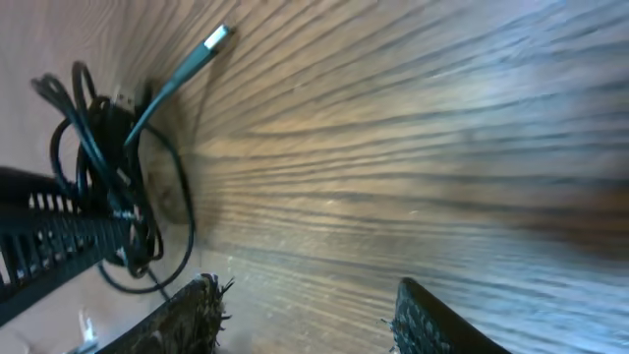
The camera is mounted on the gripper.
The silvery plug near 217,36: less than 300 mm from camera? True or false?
True.
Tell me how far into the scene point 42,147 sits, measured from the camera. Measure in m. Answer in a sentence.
The camera sees point 42,147 at a depth of 0.625 m.
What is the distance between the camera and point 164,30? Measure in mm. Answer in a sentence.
Point 164,30 appears at a camera distance of 216 mm.
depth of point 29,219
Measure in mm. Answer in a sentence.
Point 29,219 sits 144 mm from the camera.
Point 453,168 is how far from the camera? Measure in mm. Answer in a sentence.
Seen from the camera, point 453,168 lies at a depth of 110 mm.
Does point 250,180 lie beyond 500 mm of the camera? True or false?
False.
